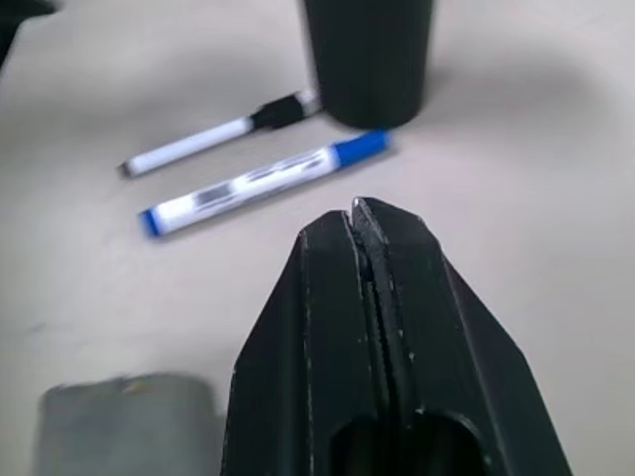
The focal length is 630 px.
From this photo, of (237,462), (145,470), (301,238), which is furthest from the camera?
(145,470)

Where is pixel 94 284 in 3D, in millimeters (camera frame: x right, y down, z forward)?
(-97, 20, 271)

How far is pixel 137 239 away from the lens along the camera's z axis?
0.29m

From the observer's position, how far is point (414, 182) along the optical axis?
0.30 meters

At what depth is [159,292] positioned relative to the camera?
266 millimetres

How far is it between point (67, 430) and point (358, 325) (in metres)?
0.16

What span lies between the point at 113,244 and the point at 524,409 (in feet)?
0.82

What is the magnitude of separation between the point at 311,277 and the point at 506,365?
0.075 feet

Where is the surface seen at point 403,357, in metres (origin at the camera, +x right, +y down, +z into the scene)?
(0.008, 0.012, 0.064)

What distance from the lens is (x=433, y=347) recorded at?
0.07m

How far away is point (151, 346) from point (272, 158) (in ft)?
0.39

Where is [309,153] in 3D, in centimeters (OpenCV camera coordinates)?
(-0.4, -4.1, 30.3)

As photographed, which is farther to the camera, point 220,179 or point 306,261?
point 220,179

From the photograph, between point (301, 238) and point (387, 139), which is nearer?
point (301, 238)

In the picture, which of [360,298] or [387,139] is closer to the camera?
[360,298]

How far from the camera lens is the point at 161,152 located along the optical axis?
0.32 meters

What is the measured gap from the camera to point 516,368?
0.07m

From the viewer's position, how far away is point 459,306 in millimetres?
71

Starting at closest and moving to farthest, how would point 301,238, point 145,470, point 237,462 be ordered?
point 237,462
point 301,238
point 145,470

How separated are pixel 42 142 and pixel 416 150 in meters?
0.21

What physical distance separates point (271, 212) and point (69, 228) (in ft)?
0.32

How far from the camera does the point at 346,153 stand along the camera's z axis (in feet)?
0.99

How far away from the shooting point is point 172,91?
368mm
